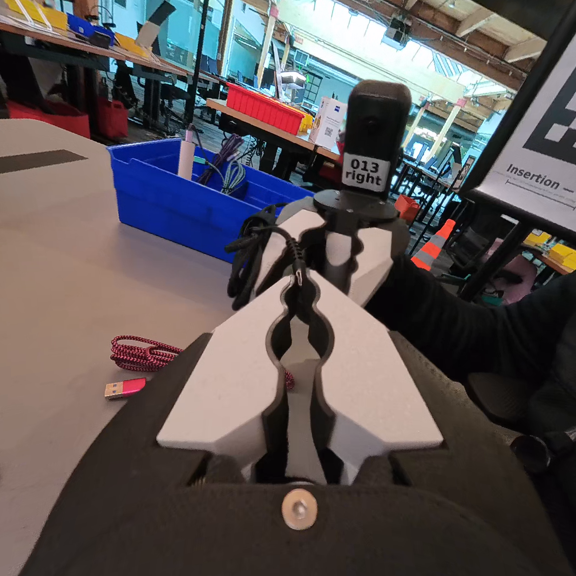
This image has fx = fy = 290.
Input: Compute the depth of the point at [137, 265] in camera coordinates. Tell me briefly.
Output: About 389 millimeters from the camera.
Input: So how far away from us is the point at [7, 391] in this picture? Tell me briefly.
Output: The point at [7, 391] sits about 218 millimeters away.
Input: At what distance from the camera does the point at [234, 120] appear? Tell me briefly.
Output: I'd estimate 1697 millimeters.
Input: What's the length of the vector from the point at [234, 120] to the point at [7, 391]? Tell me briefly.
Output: Roughly 1782 millimeters in a straight line.
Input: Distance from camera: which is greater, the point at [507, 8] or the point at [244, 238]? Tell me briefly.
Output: The point at [507, 8] is farther.
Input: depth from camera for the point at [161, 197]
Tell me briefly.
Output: The depth is 424 millimeters.
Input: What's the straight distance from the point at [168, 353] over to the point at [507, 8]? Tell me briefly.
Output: Approximately 4902 millimeters.
